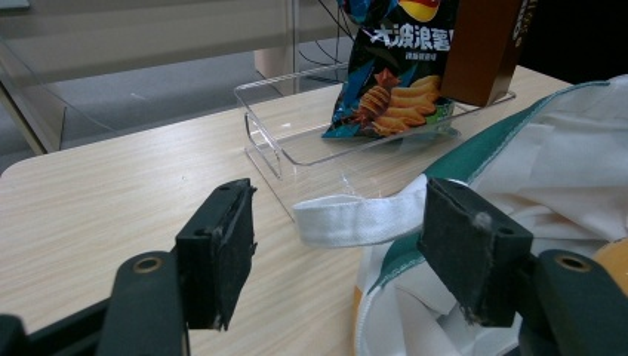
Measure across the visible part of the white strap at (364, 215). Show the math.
Actual size ≈ 2.4 cm
Endpoints: (361, 198), (371, 244)
Size in pixels = sqrt((371 - 361)^2 + (244 - 198)^2) = 47 px
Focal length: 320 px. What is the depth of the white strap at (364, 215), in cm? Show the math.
Depth = focal length * actual size / size in pixels = 320 * 2.4 / 47 = 16.3 cm
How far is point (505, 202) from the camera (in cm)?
28.0
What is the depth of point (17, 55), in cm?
115.0
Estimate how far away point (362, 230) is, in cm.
16.4
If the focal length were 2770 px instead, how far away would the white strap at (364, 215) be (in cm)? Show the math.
Depth = focal length * actual size / size in pixels = 2770 * 2.4 / 47 = 141.4 cm
